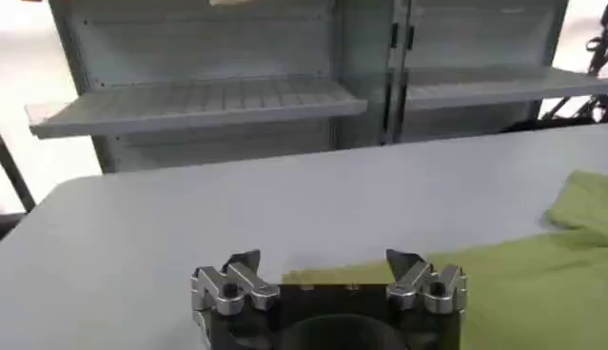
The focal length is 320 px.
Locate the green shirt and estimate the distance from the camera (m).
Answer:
[533,276], 0.247 m

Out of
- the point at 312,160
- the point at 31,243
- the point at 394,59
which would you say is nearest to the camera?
the point at 31,243

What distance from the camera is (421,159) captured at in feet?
1.451

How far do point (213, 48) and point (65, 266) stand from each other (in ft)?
3.355

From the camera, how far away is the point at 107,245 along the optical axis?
29.1cm

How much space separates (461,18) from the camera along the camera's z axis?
1.260 metres

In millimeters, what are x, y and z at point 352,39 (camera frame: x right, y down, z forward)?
(155, -433, 1007)

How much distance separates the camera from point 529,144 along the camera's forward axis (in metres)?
0.484

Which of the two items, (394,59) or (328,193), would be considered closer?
(328,193)

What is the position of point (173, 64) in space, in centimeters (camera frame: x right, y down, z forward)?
(-46.7, -39.7, 112.7)

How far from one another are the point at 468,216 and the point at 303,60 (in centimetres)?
103.4

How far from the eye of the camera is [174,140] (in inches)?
47.88

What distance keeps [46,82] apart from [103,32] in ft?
1.199

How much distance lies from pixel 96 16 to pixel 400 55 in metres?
0.968

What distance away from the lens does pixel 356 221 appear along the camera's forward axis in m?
0.318

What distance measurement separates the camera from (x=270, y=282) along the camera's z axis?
24.9cm

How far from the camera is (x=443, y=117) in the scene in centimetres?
141.8

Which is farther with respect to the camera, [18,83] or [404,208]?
[18,83]
